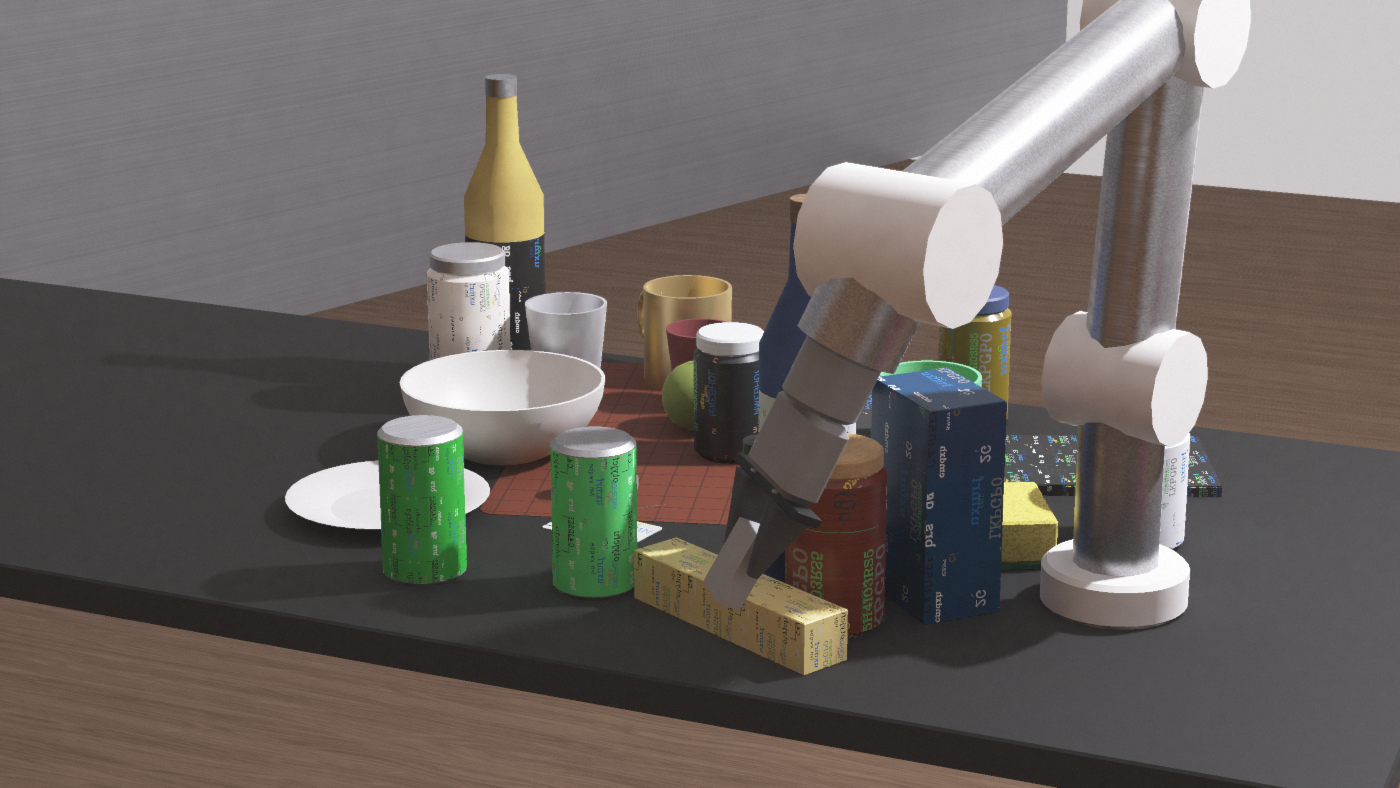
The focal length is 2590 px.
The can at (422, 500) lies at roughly 2.0 m from the camera.
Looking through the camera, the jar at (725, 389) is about 2.3 m away.
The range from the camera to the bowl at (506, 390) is 2.4 m.
